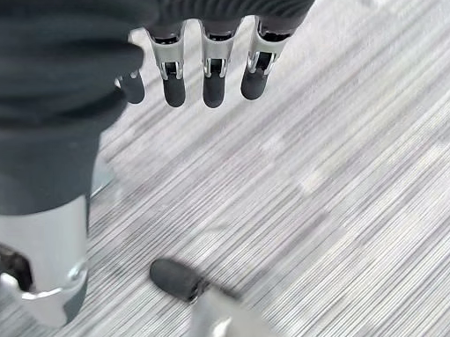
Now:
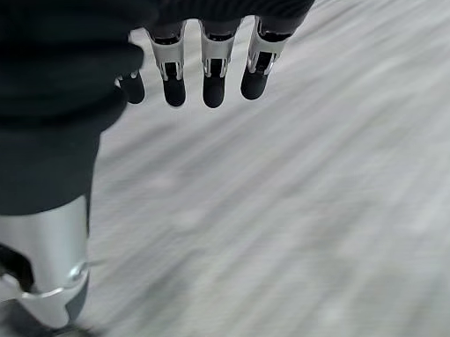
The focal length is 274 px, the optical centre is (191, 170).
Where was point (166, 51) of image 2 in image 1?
on the gripper
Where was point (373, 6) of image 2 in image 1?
out of view
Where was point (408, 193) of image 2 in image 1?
out of view
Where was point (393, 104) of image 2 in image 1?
out of view
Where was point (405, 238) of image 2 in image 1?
out of view
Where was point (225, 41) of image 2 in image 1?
on the gripper
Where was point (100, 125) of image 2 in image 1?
on the gripper
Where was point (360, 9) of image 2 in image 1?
out of view
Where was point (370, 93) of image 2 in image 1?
out of view
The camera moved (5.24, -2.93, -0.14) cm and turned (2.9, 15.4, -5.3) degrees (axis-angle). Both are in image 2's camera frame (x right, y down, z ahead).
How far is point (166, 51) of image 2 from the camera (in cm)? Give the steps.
Same point in image 1: it moves with the camera, so can't triangulate
Depth by eye ~ 14.8 cm
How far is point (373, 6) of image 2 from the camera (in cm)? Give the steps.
Same point in image 1: out of view, so can't triangulate
Depth by eye ~ 94.1 cm
